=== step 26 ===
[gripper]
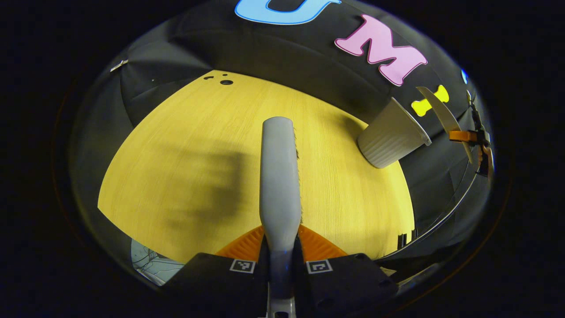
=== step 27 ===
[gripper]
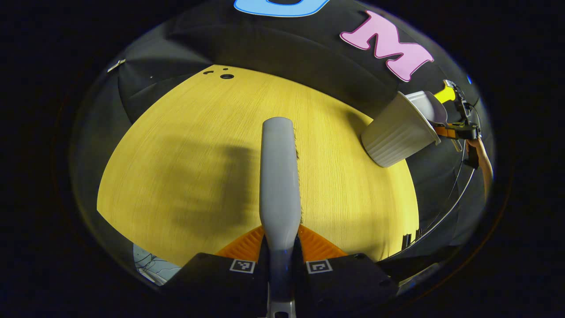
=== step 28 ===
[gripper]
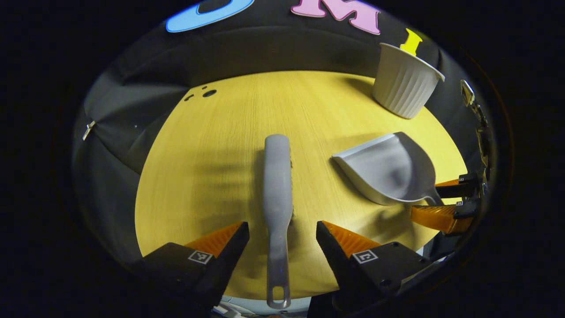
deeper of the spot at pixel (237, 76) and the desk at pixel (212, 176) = The spot at pixel (237, 76)
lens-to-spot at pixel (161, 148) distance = 28.6 cm
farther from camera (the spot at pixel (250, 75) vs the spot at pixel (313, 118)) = The spot at pixel (250, 75)
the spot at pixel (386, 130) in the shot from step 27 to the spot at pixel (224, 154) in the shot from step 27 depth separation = 7.0 cm
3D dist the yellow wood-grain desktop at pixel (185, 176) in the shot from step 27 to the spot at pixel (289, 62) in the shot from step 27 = 58.6 cm
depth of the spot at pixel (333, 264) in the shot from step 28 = 7.8 cm
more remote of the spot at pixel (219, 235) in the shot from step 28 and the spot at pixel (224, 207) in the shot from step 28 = The spot at pixel (224, 207) in the shot from step 28
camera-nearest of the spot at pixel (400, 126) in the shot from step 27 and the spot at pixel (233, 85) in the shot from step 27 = The spot at pixel (400, 126) in the shot from step 27
